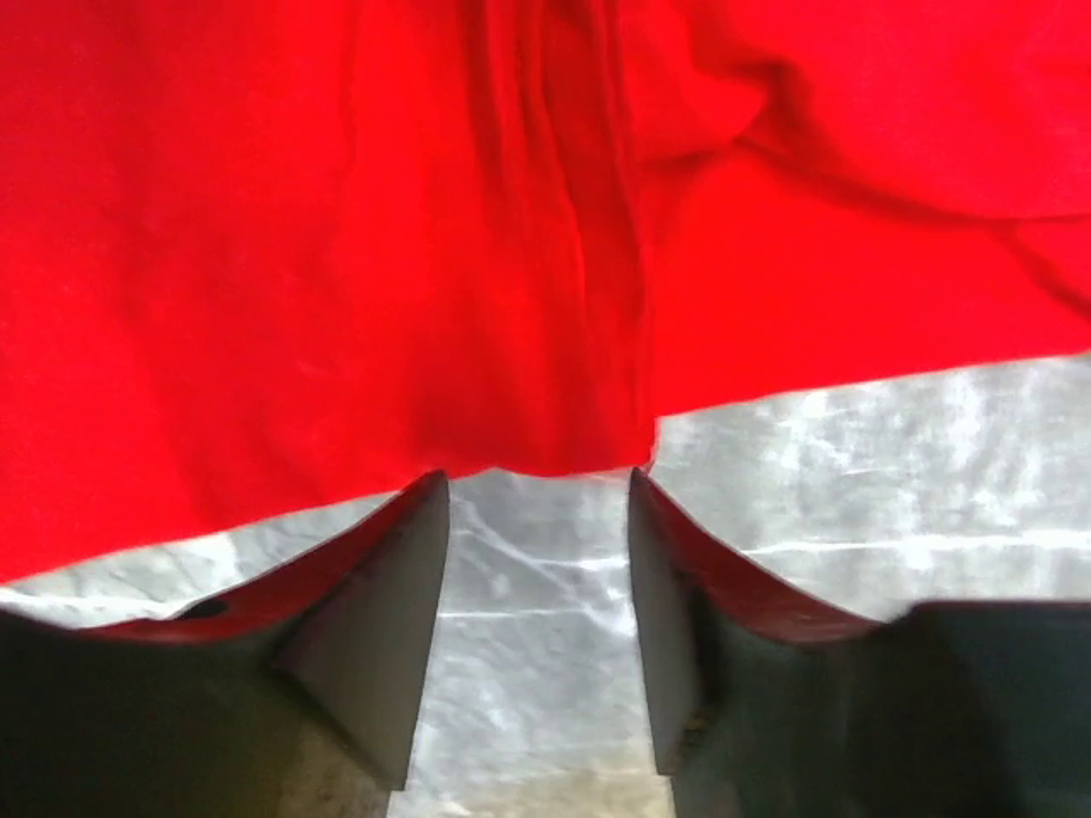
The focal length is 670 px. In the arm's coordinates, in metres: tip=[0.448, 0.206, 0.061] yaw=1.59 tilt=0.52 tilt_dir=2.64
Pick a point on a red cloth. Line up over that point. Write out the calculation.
Red cloth: at (331, 251)
Spot straight below the gripper: (504, 422)
Gap right in the image ≈ -0.038 m
Gap up in the image ≈ 0.048 m
Image right, in the arm's axes = (cos(yaw), sin(yaw)) = (cos(1.59), sin(1.59)) = (-0.019, 1.000)
Image up, in the arm's axes = (-sin(yaw), cos(yaw)) = (-1.000, -0.019)
Move = gap right × image right + gap up × image up = -0.038 × (-0.019, 1.000) + 0.048 × (-1.000, -0.019) = (-0.047, -0.039) m
Goal = tip + move = (0.448, 0.206) + (-0.047, -0.039) = (0.401, 0.167) m
Distance to move = √((-0.047)² + (-0.039)²) = 0.061 m
Lined up already (within 0.02 m)? 0.061 ≥ 0.02, so no
